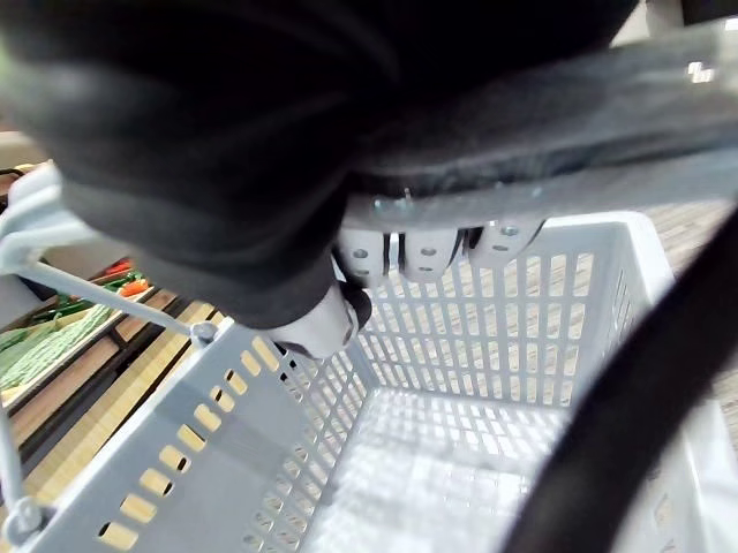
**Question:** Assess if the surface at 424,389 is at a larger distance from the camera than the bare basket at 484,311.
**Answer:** Yep

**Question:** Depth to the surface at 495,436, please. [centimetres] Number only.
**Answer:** 31.5

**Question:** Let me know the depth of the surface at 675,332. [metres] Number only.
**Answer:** 0.116

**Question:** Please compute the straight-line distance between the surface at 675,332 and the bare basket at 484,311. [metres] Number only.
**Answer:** 0.165

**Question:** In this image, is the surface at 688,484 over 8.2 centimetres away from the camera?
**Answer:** Yep

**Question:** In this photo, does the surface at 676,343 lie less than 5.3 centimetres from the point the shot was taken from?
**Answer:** Nope

